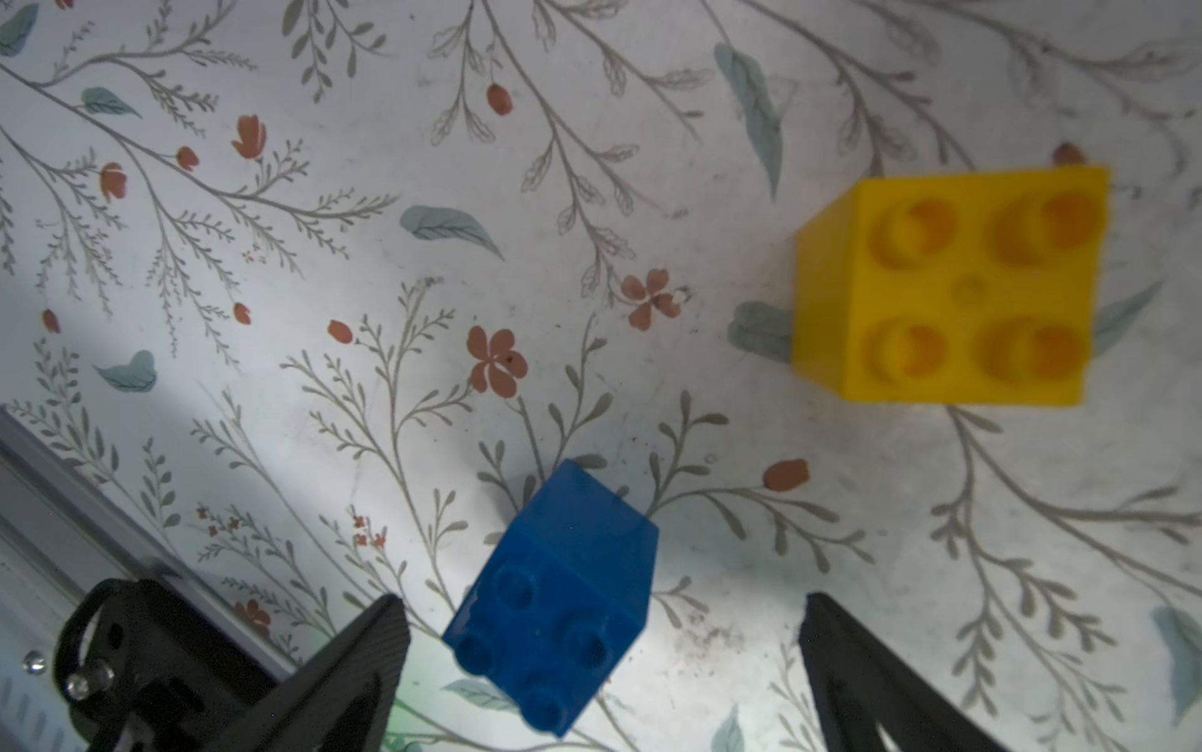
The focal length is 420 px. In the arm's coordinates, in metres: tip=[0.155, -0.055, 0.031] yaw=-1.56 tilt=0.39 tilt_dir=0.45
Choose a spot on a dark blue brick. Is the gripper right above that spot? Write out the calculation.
Dark blue brick: pixel (559, 586)
Spot straight below the gripper: (599, 614)
Error right in the image ~ -0.006 m
Error up in the image ~ 0.013 m
Image right, in the arm's axes = (cos(yaw), sin(yaw)) = (cos(-1.56), sin(-1.56)) = (0.011, -1.000)
Image up, in the arm's axes = (-sin(yaw), cos(yaw)) = (1.000, 0.011)
Move = error right * image right + error up * image up = -0.006 * (0.011, -1.000) + 0.013 * (1.000, 0.011) = (0.013, 0.006) m
Goal = tip + move = (0.155, -0.055) + (0.013, 0.006) = (0.168, -0.049) m
Length of the move = sqrt(0.013**2 + 0.006**2) = 0.014 m
Lined up (within 0.02 m)? 0.014 < 0.02, so yes
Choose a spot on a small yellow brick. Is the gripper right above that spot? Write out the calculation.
Small yellow brick: pixel (949, 287)
Spot straight below the gripper: (599, 614)
Error right in the image ~ 0.058 m
Error up in the image ~ 0.065 m
Image right, in the arm's axes = (cos(yaw), sin(yaw)) = (cos(-1.56), sin(-1.56)) = (0.011, -1.000)
Image up, in the arm's axes = (-sin(yaw), cos(yaw)) = (1.000, 0.011)
Move = error right * image right + error up * image up = 0.058 * (0.011, -1.000) + 0.065 * (1.000, 0.011) = (0.066, -0.057) m
Goal = tip + move = (0.155, -0.055) + (0.066, -0.057) = (0.221, -0.112) m
Length of the move = sqrt(0.066**2 + (-0.057)**2) = 0.087 m
Lined up (within 0.02 m)? 0.087 >= 0.02, so no
